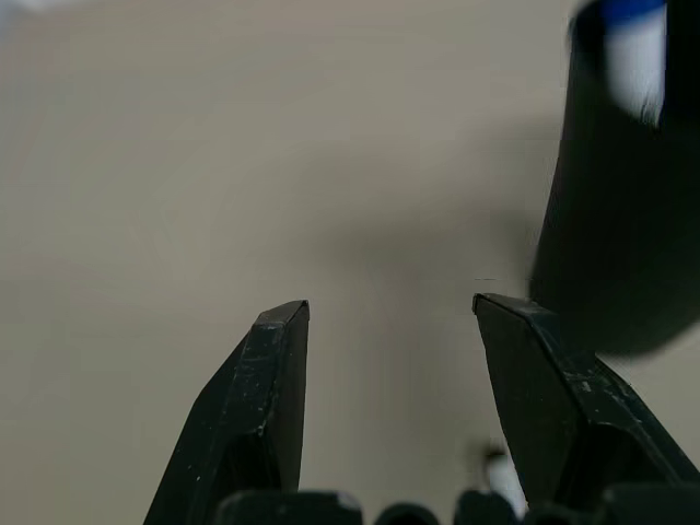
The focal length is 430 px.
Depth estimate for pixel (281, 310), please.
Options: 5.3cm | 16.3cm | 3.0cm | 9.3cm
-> 9.3cm
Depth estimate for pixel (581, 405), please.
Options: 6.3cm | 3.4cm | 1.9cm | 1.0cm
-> 6.3cm
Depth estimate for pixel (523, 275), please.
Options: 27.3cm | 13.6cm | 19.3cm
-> 19.3cm
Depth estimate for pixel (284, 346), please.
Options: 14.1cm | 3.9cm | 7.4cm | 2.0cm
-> 7.4cm
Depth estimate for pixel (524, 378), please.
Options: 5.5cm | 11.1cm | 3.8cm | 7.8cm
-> 7.8cm
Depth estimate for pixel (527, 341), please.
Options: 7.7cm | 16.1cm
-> 7.7cm
